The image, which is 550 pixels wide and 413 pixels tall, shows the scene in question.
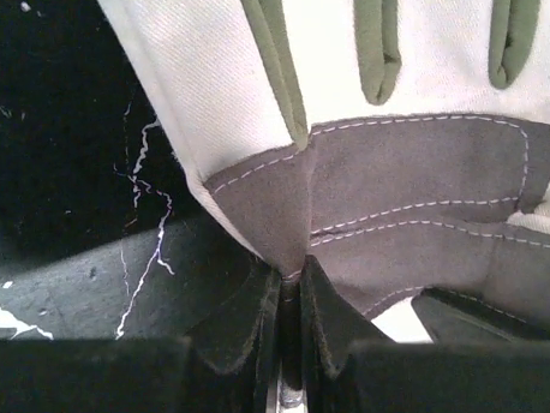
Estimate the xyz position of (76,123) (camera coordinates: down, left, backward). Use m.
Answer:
(-0.020, 0.048, -0.116)

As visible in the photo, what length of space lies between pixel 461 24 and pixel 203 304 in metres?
0.128

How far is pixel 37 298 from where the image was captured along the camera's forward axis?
13.4cm

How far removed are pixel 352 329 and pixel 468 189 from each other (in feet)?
0.318

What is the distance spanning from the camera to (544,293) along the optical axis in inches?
6.17

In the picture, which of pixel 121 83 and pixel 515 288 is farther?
pixel 515 288

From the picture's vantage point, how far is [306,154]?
0.126 m

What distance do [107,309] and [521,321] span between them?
140 mm

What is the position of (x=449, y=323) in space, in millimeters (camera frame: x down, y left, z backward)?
(44, -66, -176)

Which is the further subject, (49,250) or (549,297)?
(549,297)

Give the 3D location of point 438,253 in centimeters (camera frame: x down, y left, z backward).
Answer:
(1.8, -6.1, -17.4)

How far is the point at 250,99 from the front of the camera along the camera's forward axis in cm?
11.0

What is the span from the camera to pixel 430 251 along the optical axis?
0.173 m

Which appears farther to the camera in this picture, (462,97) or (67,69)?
(462,97)

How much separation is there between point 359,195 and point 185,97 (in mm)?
67

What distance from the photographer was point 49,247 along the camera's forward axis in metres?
0.128

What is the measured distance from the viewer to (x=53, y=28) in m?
0.102

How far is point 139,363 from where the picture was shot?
0.110 feet

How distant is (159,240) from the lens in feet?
0.492

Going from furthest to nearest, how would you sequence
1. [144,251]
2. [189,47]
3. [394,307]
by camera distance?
[394,307] > [144,251] > [189,47]

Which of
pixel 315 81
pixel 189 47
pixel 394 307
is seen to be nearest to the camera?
pixel 189 47

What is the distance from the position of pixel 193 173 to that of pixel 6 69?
0.045 meters

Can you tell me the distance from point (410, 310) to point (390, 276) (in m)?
0.022
